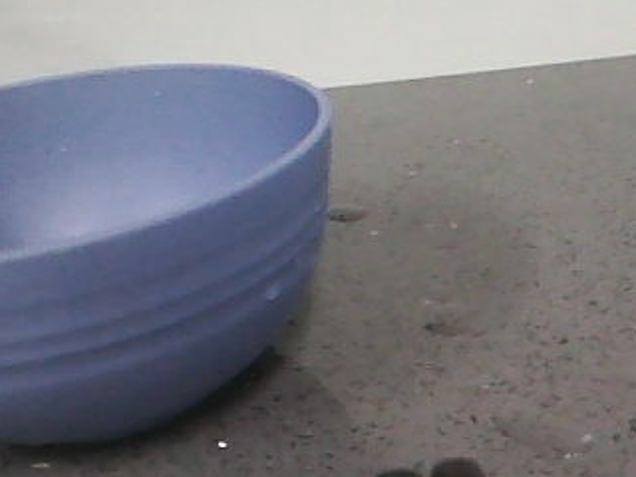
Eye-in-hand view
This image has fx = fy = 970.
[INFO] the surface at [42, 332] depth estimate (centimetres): 21.2
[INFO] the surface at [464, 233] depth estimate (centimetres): 35.7
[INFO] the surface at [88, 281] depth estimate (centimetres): 20.8
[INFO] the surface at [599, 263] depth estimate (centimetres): 32.0
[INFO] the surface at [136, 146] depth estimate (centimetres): 34.2
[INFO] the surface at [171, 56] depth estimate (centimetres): 57.9
